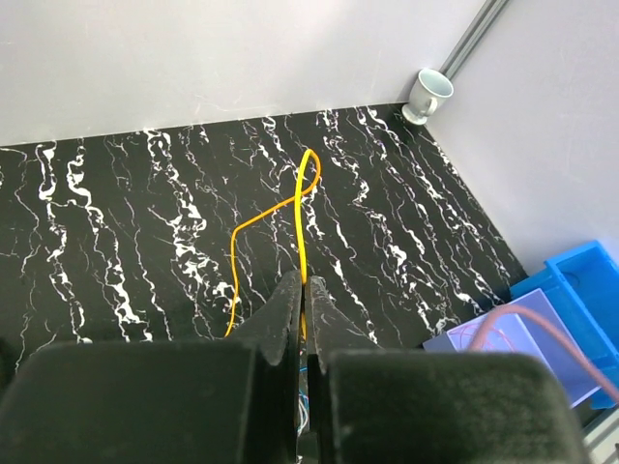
How far off is point column 49, row 19 from whoever took this picture?
Answer: 44.2 cm.
Depth of point column 537, row 311 from the viewer?
Answer: 64.6 cm.
how far away is point column 49, row 19 from point column 537, row 311
Answer: 82.6 cm.
